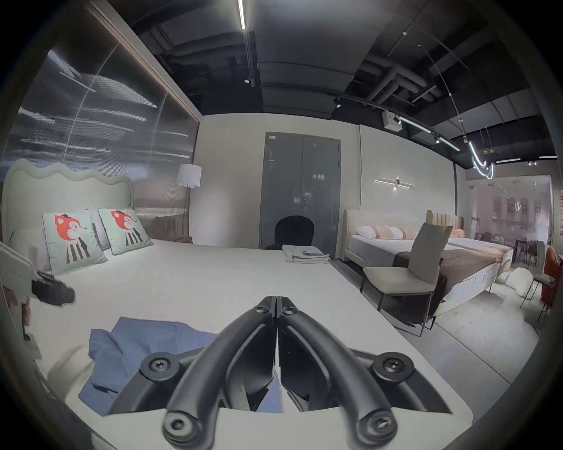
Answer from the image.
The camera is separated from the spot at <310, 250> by 128 cm.
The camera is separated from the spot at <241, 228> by 296 cm.
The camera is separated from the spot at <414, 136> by 287 cm.
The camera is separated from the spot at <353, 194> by 300 cm.
